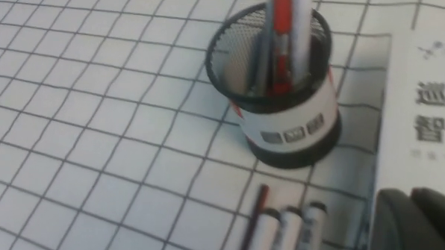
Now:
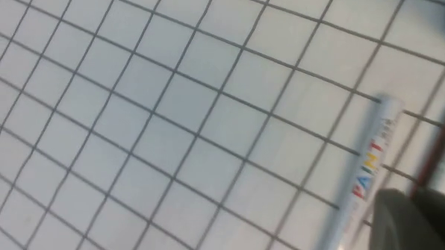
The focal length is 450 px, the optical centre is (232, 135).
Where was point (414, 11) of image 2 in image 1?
[227, 133]
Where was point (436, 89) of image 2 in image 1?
[245, 189]
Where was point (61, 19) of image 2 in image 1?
out of view
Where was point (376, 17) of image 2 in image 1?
[201, 141]
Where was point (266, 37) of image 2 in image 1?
[120, 164]
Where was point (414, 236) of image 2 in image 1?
on the gripper
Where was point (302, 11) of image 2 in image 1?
[148, 142]
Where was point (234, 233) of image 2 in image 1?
out of view
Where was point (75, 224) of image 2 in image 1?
out of view
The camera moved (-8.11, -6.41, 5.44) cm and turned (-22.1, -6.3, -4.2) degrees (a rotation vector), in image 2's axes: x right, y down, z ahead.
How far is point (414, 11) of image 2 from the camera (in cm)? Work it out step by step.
In image 1: (227, 133)
Lens distortion: small
Corrected for the turn = (227, 133) rotated by (22.1, 6.3, 4.2) degrees = (286, -49)
Parallax in x = 286 - 414 = -128 px
Pixels from centre = 286 - 232 = 54 px
Depth = (focal length * move right - pixels from centre * move ahead) / parallax = (450 * (-8.11) - 54 * 5.44) / (-128) = (-3649.5 - 293.76) / (-128) = -3943.26 / (-128) = 30.8 cm
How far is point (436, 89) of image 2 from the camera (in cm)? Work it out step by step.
In image 1: (245, 189)
Lens distortion: small
Corrected for the turn = (245, 189) rotated by (22.1, 6.3, 4.2) degrees = (299, 15)
Parallax in x = 299 - 436 = -137 px
Pixels from centre = 299 - 232 = 67 px
Depth = (focal length * move right - pixels from centre * move ahead) / parallax = (450 * (-8.11) - 67 * 5.44) / (-137) = (-3649.5 - 364.48) / (-137) = -4013.98 / (-137) = 29.3 cm
